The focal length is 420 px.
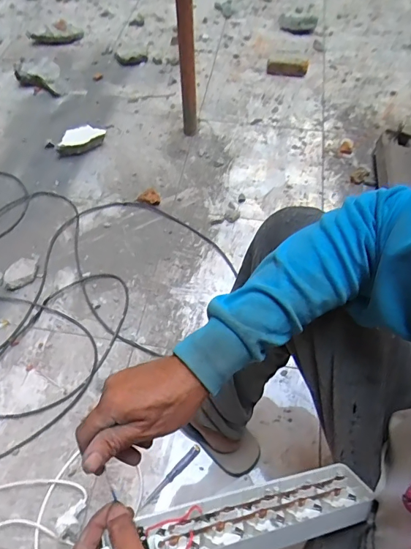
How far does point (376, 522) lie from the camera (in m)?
0.405

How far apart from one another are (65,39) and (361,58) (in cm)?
118.2

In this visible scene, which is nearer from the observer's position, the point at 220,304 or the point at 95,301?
the point at 220,304

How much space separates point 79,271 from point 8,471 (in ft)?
1.473

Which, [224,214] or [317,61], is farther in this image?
[317,61]

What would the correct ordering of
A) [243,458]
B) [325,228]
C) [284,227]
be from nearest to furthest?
[325,228] → [284,227] → [243,458]

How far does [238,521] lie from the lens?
39.4 cm

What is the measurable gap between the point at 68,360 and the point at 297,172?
803mm

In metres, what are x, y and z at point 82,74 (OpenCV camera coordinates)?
(-0.451, -0.732, 1.521)

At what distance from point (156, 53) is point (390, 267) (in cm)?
150.4

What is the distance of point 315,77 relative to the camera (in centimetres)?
152.1

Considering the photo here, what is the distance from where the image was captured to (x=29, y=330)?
91.6 centimetres

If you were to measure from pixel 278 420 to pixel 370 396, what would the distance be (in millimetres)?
381

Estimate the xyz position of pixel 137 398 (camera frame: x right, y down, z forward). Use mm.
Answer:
(-58, 105, 353)

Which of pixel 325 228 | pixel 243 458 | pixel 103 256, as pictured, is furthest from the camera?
pixel 103 256

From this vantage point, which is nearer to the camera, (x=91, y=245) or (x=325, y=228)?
(x=325, y=228)

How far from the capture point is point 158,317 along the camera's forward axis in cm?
92.8

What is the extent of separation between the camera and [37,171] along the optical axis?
1216 millimetres

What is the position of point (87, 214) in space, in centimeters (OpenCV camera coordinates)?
(-31.2, -16.0, 110.0)

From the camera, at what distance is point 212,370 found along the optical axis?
1.194ft

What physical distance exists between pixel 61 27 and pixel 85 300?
133.7 centimetres

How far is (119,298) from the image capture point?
37.66 inches

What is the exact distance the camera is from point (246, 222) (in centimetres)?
109.0
